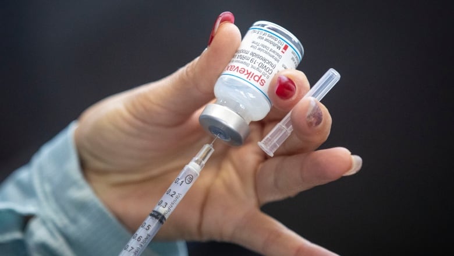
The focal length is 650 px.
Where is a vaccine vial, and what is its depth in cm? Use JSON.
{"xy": [250, 81], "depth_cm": 23.9}
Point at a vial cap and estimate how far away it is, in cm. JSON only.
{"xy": [224, 124], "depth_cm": 24.2}
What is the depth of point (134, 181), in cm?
31.8
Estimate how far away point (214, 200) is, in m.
0.289
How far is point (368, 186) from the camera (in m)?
0.324
